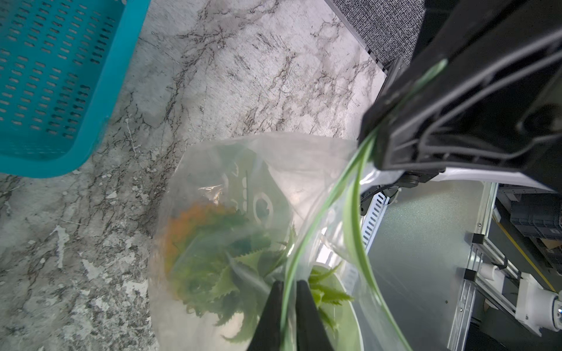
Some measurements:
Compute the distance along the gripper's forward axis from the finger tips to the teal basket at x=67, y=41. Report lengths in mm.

229 mm

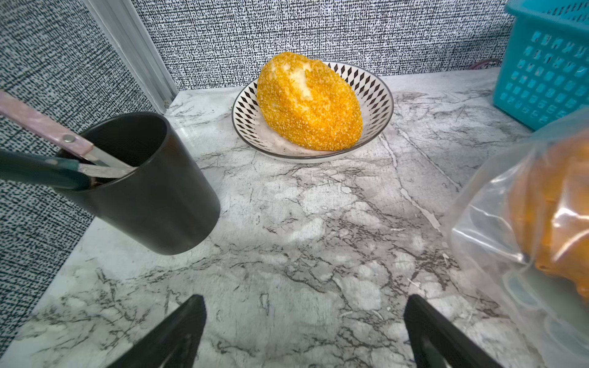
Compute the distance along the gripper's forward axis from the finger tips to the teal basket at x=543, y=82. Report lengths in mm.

188 mm

